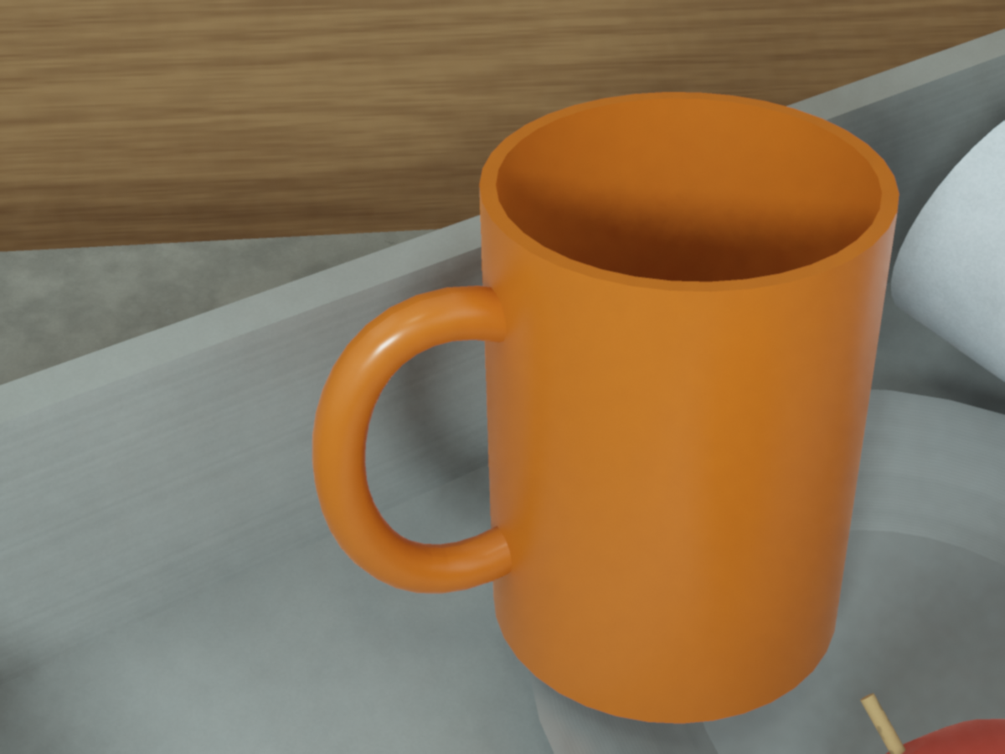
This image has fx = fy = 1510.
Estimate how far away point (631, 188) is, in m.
0.314
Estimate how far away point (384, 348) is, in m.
0.266
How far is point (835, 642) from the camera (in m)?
0.350
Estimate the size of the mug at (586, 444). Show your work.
Real size ≈ 12.2 cm
Edges: (550, 686), (639, 94)
Apparent size = √((639 - 550)² + (686 - 94)²) = 599 px
